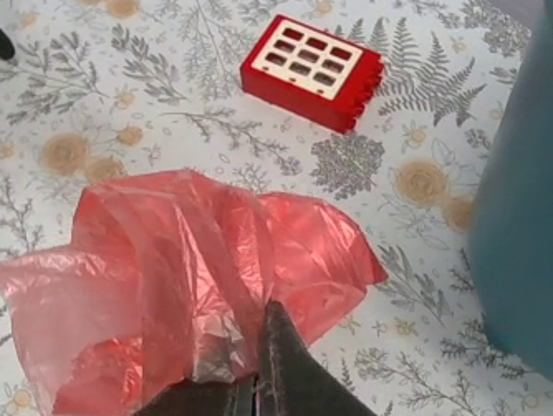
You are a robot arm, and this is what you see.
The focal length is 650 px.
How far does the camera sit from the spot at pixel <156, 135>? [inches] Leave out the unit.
21.2
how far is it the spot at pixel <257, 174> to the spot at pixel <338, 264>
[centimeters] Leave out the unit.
36.3
